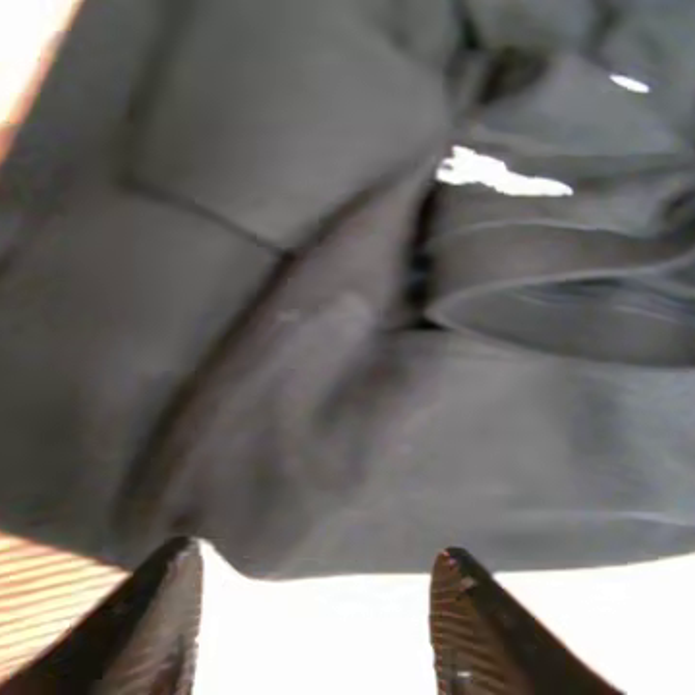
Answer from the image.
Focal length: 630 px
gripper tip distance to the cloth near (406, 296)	11 cm
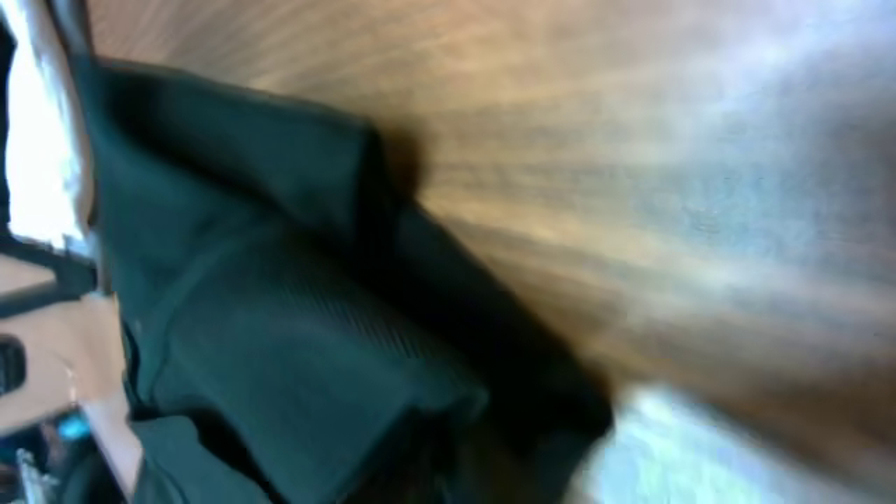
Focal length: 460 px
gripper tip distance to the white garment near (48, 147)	41 cm
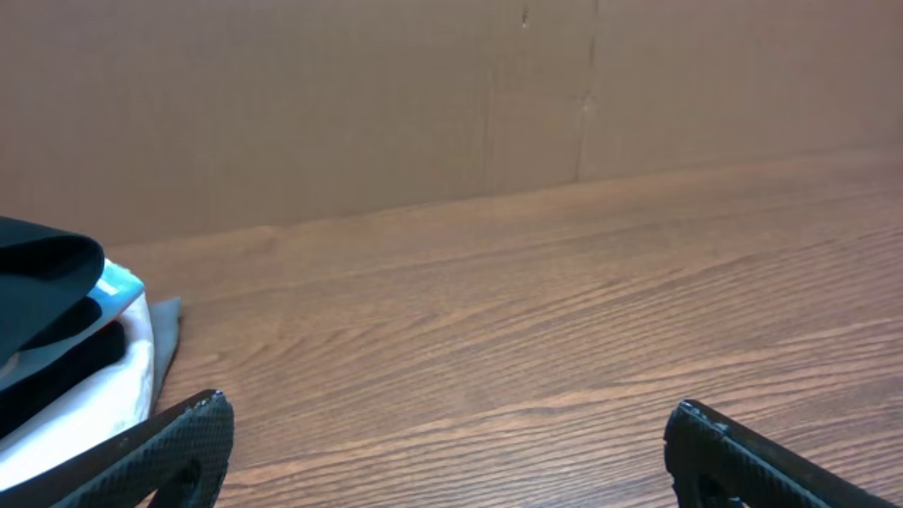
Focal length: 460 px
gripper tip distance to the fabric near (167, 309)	39 cm
